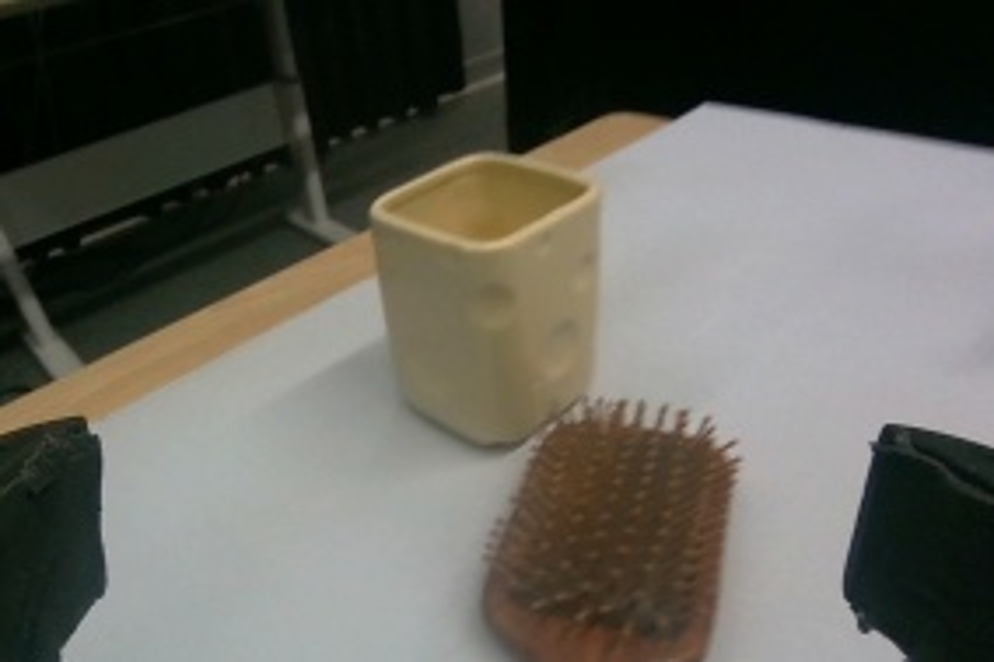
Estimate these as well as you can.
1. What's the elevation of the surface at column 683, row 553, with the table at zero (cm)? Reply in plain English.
The surface at column 683, row 553 is 2.3 cm above the table.
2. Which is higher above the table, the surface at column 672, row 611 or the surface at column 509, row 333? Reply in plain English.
The one that's higher is the surface at column 509, row 333.
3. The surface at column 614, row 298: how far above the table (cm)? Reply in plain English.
Relative to the table, the height of the surface at column 614, row 298 is 0.0 cm.
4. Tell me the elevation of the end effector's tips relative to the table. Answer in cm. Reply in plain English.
The fingertips are 17.8 cm off the table.
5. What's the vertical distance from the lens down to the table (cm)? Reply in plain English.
The camera is 25.1 cm above the table.
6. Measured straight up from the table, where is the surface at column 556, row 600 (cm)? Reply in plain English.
The surface at column 556, row 600 is 2.4 cm above the table.
